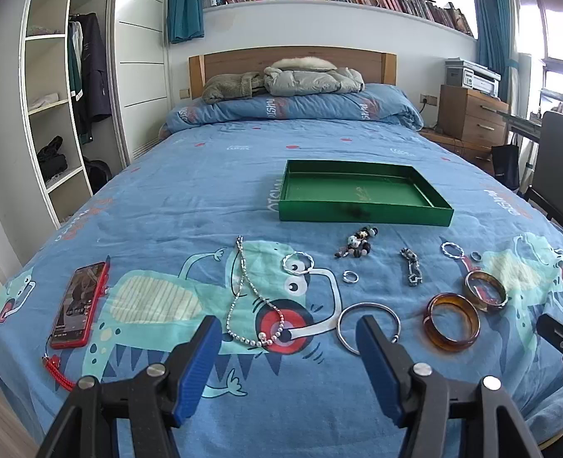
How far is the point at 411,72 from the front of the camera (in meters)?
1.60

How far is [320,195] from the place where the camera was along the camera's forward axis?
48.0 centimetres

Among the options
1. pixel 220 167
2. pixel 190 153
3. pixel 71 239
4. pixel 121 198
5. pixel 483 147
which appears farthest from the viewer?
pixel 483 147

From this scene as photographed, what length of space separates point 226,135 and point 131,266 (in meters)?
0.84

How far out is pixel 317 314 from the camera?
26.4 centimetres

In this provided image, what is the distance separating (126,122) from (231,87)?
0.67 m

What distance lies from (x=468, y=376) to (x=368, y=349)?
197 mm

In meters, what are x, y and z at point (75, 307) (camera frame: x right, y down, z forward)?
(-0.299, 0.104, 0.267)

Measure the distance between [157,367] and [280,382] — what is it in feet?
0.54

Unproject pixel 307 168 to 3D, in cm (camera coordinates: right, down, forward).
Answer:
(5.8, -13.8, 57.5)

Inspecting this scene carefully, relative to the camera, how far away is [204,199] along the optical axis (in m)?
0.49

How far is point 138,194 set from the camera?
0.57m

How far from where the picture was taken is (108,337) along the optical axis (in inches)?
9.36

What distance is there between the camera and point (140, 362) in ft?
0.70

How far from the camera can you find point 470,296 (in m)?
0.25

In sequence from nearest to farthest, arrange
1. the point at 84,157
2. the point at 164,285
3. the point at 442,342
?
1. the point at 442,342
2. the point at 164,285
3. the point at 84,157

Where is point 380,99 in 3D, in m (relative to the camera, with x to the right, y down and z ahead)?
(0.586, -0.795, 1.334)

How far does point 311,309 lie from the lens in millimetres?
269

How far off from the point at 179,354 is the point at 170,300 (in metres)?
0.23

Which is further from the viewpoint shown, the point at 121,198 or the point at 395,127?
the point at 395,127

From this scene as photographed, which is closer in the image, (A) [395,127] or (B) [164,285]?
(B) [164,285]

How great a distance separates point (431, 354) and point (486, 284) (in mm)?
159

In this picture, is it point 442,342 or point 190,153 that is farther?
point 190,153
